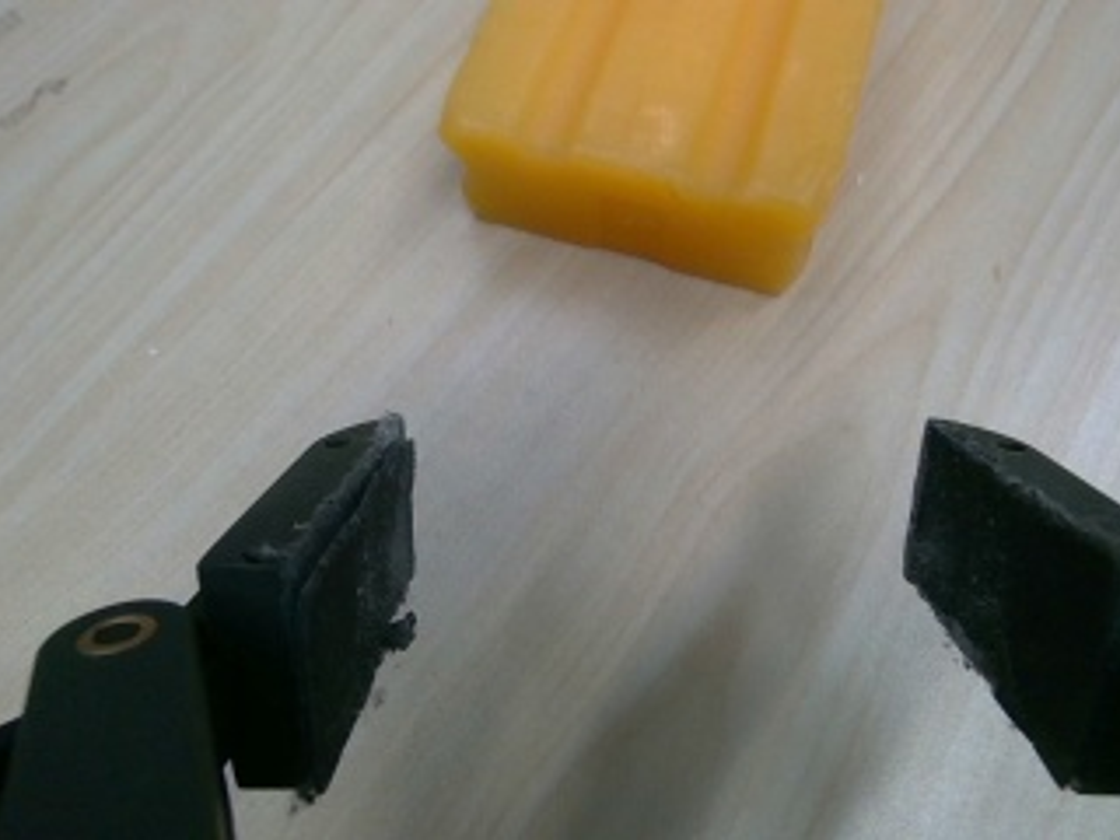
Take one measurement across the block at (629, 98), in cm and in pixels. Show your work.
Real size ≈ 7.0 cm
Endpoints: (467, 58), (844, 152)
Apparent size = √((844 - 467)² + (152 - 58)²) = 389 px
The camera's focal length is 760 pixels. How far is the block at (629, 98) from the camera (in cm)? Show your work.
Depth = focal length · real size / apparent size = 760 · 7.0 / 389 = 13.7 cm
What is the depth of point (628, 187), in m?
0.13
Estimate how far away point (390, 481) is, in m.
0.09
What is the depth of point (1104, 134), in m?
0.16
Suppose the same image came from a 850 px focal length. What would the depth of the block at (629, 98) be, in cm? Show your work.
Depth = focal length · real size / apparent size = 850 · 7.0 / 389 = 15.3 cm
